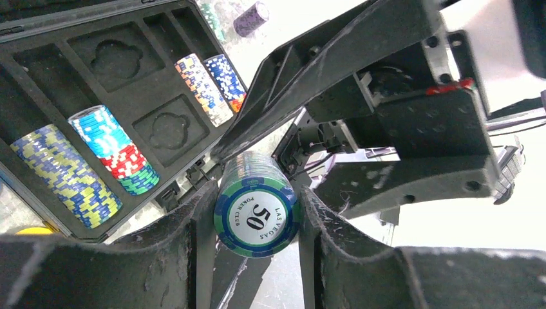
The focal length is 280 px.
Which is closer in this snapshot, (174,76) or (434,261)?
(434,261)

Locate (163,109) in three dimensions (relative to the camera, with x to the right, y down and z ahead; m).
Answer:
(-0.145, -0.063, 0.372)

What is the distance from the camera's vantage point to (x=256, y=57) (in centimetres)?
60.3

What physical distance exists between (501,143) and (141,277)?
2.704 ft

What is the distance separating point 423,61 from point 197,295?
0.15 m

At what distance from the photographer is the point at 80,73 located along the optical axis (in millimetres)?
297

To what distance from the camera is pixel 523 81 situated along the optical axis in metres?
0.13

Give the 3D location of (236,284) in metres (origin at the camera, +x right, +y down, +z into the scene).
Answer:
(-0.057, 0.206, 0.446)

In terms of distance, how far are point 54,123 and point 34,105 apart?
0.02 metres

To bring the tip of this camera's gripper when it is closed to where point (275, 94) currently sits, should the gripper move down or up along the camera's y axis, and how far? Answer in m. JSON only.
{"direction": "up", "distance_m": 0.051}

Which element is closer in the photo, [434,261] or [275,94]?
[434,261]

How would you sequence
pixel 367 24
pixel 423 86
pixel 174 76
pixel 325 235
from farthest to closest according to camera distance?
pixel 174 76 → pixel 423 86 → pixel 367 24 → pixel 325 235

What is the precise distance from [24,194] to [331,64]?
29.0 cm

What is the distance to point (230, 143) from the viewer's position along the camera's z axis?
0.14 m

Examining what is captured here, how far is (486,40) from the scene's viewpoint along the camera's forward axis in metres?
0.13

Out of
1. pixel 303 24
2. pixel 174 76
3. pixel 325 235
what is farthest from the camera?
pixel 303 24

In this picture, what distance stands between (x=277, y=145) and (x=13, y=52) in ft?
1.36

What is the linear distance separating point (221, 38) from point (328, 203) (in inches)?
18.20

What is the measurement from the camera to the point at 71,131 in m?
0.28

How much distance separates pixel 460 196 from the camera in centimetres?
14.8

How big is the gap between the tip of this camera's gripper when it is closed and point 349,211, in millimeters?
55

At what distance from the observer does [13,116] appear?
267 mm

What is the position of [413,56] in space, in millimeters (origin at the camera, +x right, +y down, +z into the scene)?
(71, -50, 138)

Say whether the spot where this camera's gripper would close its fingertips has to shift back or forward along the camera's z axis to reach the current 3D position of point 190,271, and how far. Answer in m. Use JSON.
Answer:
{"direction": "back", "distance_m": 0.058}

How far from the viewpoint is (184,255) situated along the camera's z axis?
0.278 ft

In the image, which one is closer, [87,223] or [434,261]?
[434,261]

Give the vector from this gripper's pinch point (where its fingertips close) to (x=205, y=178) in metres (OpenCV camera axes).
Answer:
(-0.095, 0.016, 0.272)
